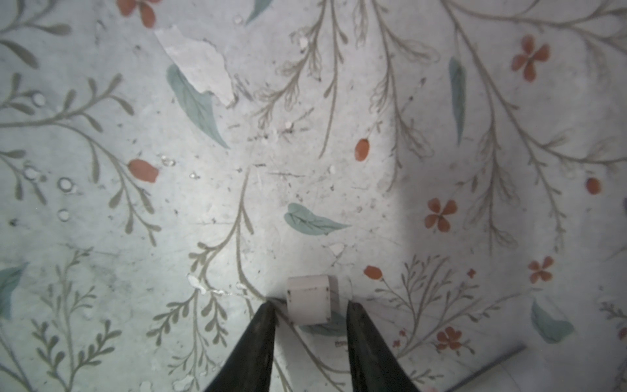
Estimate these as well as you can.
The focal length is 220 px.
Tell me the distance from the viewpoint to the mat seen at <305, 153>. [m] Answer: 0.085 m
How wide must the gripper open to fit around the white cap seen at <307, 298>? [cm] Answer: 1.8 cm
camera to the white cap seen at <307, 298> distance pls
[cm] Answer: 9.1 cm
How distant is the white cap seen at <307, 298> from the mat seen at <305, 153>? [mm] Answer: 56 mm
